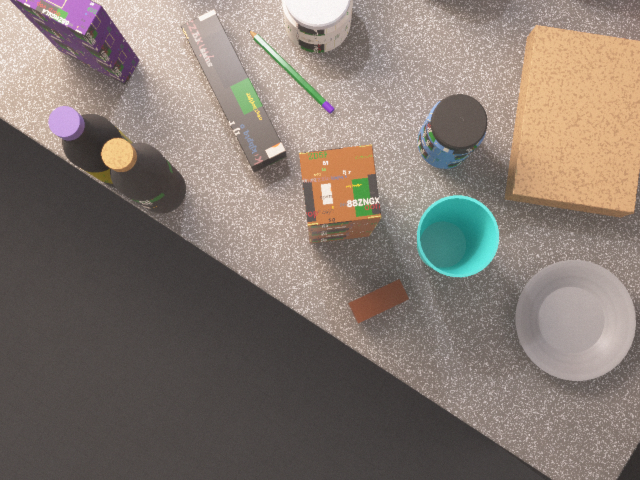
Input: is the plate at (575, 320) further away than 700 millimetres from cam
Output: yes
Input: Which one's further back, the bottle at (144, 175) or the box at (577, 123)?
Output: the box
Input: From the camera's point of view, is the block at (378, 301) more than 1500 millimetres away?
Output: no
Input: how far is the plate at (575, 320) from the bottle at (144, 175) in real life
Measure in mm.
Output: approximately 538 millimetres
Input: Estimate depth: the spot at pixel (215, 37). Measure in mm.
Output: approximately 1012 millimetres
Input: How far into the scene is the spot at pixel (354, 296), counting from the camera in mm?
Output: approximately 1024 millimetres
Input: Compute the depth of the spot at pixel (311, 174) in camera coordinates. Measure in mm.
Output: approximately 833 millimetres
